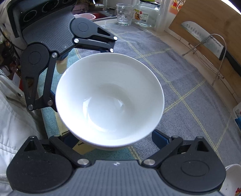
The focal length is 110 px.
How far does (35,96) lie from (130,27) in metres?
0.452

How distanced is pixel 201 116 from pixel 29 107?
0.321 m

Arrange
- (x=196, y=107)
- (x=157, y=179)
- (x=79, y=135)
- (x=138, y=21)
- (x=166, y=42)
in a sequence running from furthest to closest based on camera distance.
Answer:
1. (x=138, y=21)
2. (x=166, y=42)
3. (x=196, y=107)
4. (x=79, y=135)
5. (x=157, y=179)

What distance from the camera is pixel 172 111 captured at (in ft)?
0.668

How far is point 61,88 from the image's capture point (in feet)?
0.323

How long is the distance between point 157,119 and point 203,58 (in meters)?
0.413

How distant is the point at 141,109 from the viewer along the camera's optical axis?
0.127m

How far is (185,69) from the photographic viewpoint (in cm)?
27.3

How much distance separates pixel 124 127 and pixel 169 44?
0.382m

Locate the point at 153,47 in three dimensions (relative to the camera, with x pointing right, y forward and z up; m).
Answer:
(0.121, 0.316, 0.178)

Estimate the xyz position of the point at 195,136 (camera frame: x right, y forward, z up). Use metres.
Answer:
(0.161, 0.177, -0.069)

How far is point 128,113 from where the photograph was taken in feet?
0.441

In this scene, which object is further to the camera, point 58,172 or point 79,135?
point 79,135

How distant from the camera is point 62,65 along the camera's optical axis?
0.576 feet

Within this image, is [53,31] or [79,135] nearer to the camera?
[79,135]

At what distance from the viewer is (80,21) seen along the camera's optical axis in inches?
5.30

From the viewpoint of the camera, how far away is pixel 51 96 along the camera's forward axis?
0.128 meters

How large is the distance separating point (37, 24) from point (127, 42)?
0.274 meters

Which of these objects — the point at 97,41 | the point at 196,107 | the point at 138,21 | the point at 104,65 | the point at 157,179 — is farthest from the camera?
the point at 138,21

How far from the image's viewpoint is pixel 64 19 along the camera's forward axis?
0.120 m

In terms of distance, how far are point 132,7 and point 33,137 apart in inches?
20.04

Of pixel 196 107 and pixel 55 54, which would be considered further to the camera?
pixel 196 107

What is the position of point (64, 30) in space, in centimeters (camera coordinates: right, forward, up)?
(-7.5, 12.5, 10.4)
